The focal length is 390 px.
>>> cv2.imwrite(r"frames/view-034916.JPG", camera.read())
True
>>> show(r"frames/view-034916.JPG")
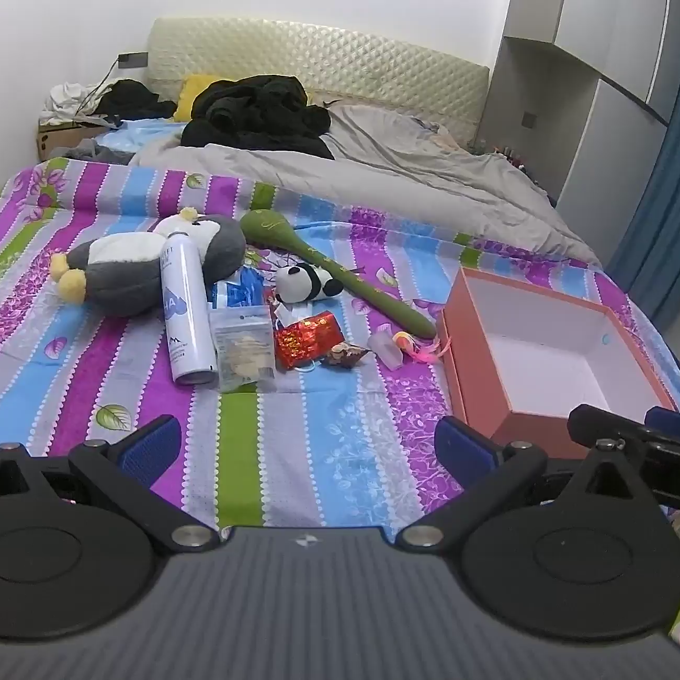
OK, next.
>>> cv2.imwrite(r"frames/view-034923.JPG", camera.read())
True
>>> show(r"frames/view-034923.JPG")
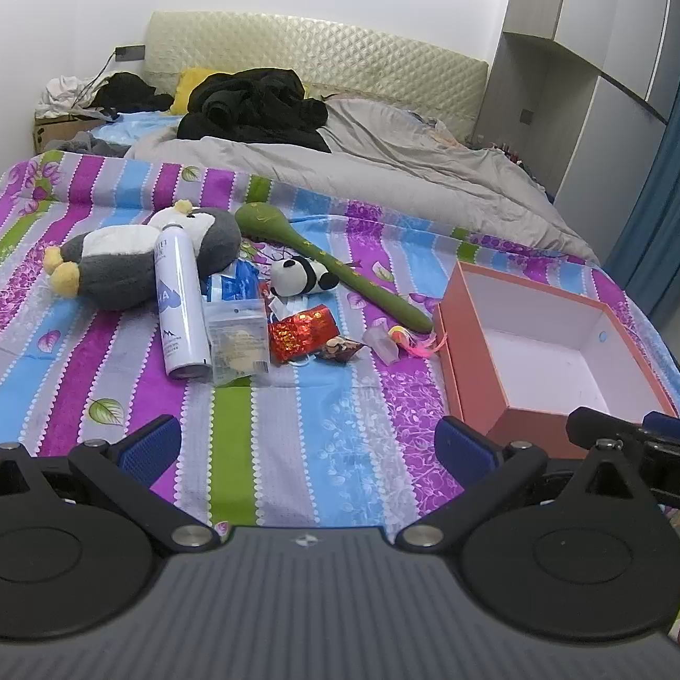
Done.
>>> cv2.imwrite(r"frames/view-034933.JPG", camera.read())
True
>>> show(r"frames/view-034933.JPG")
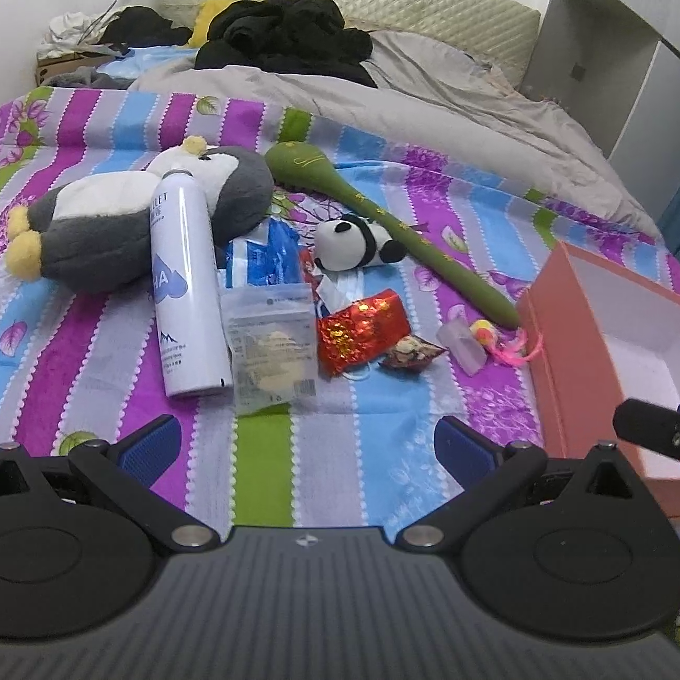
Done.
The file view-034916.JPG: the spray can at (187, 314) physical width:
2.3 inches.
